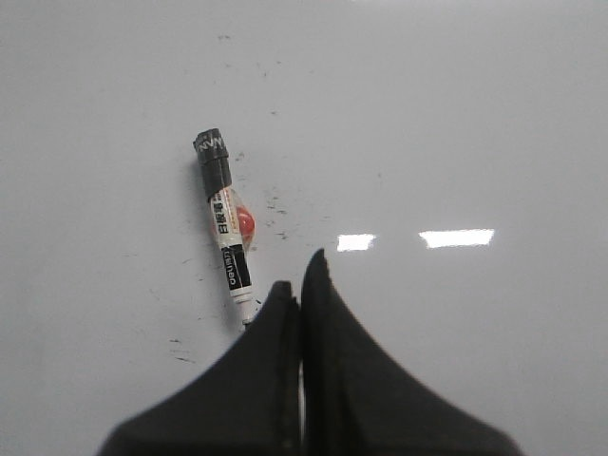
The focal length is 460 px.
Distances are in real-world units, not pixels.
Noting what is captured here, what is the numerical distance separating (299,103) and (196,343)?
0.615 ft

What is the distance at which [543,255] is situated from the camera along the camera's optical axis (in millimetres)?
330

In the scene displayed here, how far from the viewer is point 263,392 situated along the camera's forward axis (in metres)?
0.069

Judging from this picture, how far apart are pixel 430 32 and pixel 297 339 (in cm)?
30.9

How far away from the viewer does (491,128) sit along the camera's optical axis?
0.345 meters

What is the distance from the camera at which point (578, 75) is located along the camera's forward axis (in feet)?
1.154

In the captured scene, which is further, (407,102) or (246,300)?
(407,102)

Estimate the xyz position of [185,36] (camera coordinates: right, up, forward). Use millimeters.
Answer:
(-90, 129, 356)

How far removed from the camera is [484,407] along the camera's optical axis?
1.027 feet

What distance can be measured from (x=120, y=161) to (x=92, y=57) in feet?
0.277

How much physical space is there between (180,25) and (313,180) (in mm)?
157

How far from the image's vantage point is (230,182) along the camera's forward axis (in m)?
0.316

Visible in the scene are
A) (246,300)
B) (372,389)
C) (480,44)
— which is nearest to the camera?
(372,389)

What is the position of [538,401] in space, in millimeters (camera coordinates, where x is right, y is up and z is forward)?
(156, -130, 313)

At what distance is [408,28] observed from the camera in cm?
35.6

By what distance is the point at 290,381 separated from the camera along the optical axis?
0.080m

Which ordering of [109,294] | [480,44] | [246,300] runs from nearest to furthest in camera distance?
1. [246,300]
2. [109,294]
3. [480,44]

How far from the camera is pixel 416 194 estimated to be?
1.107 ft

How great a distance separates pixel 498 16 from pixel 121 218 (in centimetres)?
31.9

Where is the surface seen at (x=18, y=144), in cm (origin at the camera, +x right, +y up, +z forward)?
(-21.0, 4.6, 34.4)

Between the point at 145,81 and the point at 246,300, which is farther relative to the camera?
the point at 145,81

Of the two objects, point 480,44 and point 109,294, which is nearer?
point 109,294

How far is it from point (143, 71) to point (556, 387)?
14.43 inches
